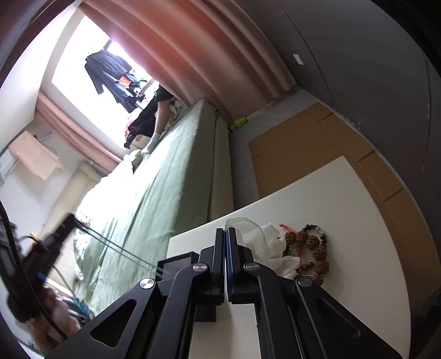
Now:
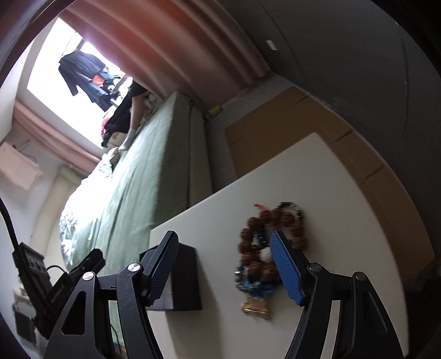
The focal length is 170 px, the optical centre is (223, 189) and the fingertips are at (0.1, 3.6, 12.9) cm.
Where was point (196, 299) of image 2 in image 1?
[212, 311]
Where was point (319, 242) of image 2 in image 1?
[340, 267]
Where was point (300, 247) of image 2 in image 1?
[321, 270]
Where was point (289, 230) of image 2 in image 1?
[313, 253]
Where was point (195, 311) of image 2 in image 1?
[210, 323]
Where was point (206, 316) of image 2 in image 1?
[219, 329]
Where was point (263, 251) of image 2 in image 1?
[285, 271]
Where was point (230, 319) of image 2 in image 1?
[243, 333]
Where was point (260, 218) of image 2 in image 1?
[285, 239]
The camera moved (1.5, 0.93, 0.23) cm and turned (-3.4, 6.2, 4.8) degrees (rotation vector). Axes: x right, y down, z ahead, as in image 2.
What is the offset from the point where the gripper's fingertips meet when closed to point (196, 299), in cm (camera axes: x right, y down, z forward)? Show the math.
In image 1: (212, 311)
Lens distortion: too large to triangulate
Depth ≈ 22.1 cm
Right of the camera ≈ -4.1 cm
Down from the camera ≈ 16.9 cm
Offset = (right, down, depth) - fingertips = (-4.1, 16.9, 22.1) - (0.1, 3.6, 12.9) = (-4.2, 13.3, 9.2) cm
Would the fingertips close on that exact spot? no
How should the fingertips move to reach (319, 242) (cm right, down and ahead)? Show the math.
In image 1: (340, 267)
Lens distortion: too large to triangulate
Depth ≈ 16.8 cm
Right of the camera ≈ 11.2 cm
Down from the camera ≈ 6.1 cm
Offset = (right, down, depth) - fingertips = (11.2, 6.1, 16.8) - (0.1, 3.6, 12.9) = (11.1, 2.5, 3.9) cm
Would the fingertips close on that exact spot? no
